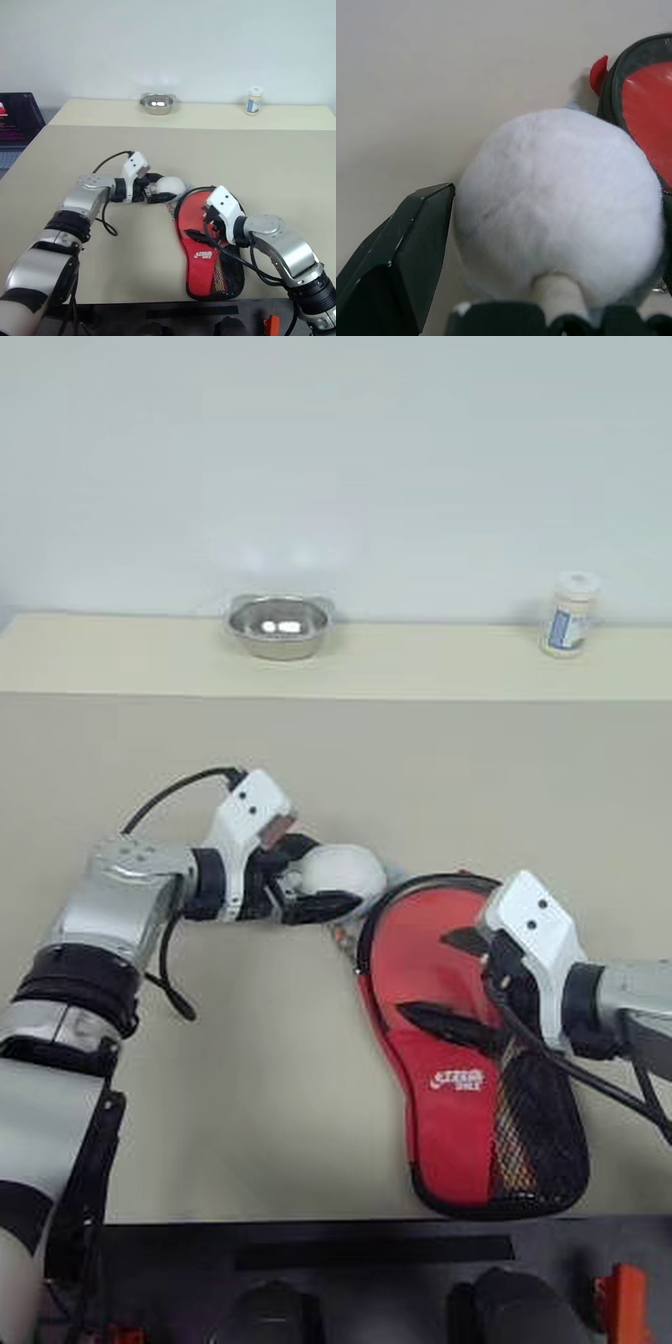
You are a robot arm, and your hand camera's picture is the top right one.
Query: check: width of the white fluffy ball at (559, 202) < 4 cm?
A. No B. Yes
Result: A. No
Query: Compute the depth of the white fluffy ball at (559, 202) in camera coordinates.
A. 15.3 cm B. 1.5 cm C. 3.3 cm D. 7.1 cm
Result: D. 7.1 cm
